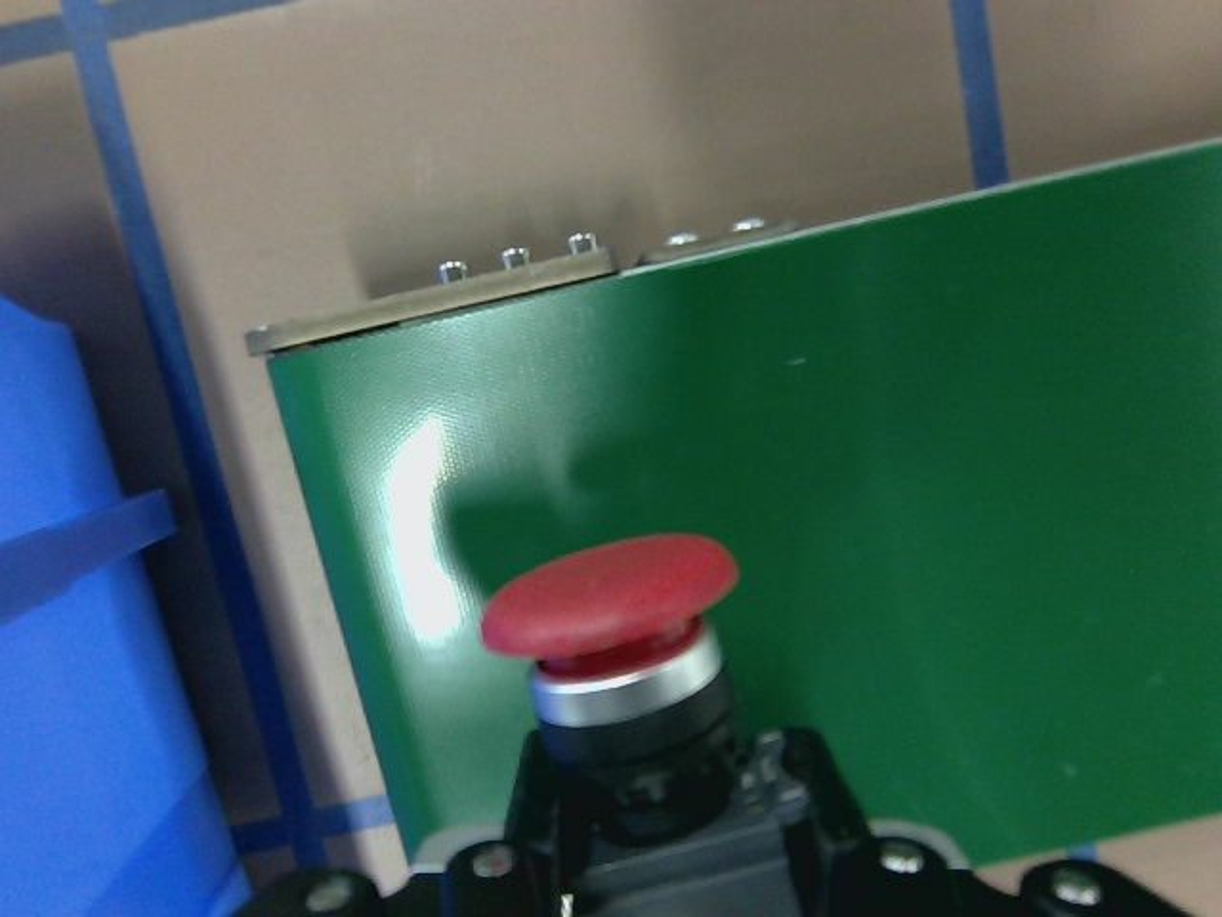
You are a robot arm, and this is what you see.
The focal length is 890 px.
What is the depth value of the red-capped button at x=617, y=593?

The distance from the camera to the red-capped button at x=617, y=593 is 14.0 centimetres.

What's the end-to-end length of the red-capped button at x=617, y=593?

The estimate for the length of the red-capped button at x=617, y=593 is 4.2 centimetres.

